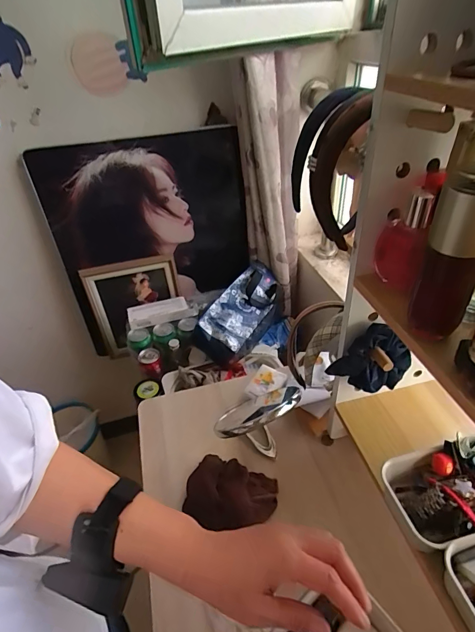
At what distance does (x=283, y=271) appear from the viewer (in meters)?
1.05

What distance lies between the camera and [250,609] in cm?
28.3

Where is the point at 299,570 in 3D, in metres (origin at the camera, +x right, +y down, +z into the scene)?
(0.048, 0.198, 0.288)

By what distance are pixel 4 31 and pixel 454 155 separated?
0.92m

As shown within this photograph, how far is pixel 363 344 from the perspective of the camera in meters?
0.47

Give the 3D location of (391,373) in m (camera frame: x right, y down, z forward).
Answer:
(0.210, 0.078, 0.505)

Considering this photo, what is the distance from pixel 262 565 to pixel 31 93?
1.01 m

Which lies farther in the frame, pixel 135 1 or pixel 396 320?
pixel 135 1

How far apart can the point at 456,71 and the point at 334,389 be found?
453mm

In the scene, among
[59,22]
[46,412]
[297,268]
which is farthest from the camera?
[297,268]

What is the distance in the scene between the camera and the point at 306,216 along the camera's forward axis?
1157mm

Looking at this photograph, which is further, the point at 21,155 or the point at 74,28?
the point at 21,155

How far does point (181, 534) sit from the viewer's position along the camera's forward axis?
0.32m

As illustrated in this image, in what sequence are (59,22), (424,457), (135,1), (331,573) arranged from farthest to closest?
(59,22), (135,1), (424,457), (331,573)

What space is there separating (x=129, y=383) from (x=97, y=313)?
241 mm

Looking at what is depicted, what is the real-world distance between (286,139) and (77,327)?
2.551 feet

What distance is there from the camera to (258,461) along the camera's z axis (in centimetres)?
60.9

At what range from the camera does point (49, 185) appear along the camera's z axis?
91.7 cm

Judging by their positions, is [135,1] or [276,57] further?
[276,57]

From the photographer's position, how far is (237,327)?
0.93 m

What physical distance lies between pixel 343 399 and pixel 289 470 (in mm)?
149

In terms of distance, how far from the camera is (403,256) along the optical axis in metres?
0.37

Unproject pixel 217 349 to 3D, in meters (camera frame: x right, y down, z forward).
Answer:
(-0.050, 0.085, 0.933)
